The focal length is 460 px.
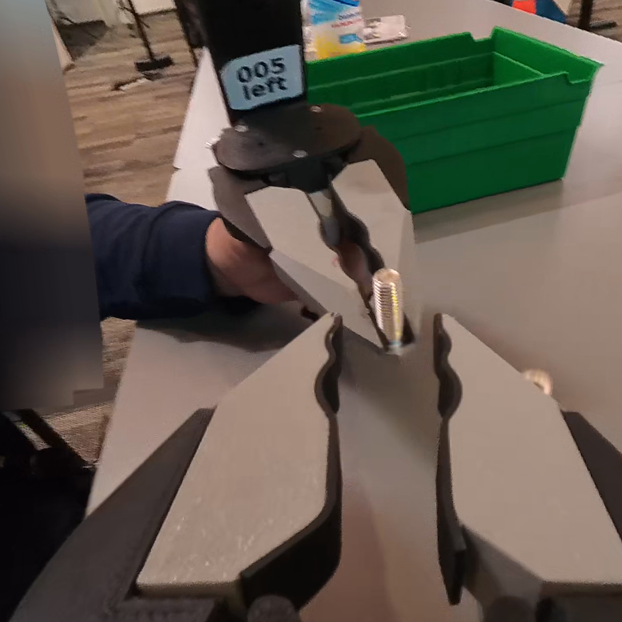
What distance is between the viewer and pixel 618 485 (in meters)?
0.067

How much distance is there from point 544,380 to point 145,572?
0.258m

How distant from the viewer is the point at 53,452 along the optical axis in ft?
1.287

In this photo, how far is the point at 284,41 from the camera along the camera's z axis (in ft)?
0.776

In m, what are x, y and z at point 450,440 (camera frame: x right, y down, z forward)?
(0.027, 0.024, 0.081)

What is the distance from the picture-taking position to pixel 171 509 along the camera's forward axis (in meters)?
0.075

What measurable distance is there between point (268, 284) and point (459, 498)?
25.5cm

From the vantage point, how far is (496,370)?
0.100 metres

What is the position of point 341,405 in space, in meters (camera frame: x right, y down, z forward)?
(0.021, 0.060, 0.287)

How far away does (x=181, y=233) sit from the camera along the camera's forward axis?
363mm

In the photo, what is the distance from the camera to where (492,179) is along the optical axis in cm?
43.9

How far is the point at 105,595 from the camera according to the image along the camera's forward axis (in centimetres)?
6.3

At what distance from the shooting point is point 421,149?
40.9 centimetres

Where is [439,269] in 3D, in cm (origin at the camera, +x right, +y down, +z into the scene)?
(11.0, -3.4, 37.8)
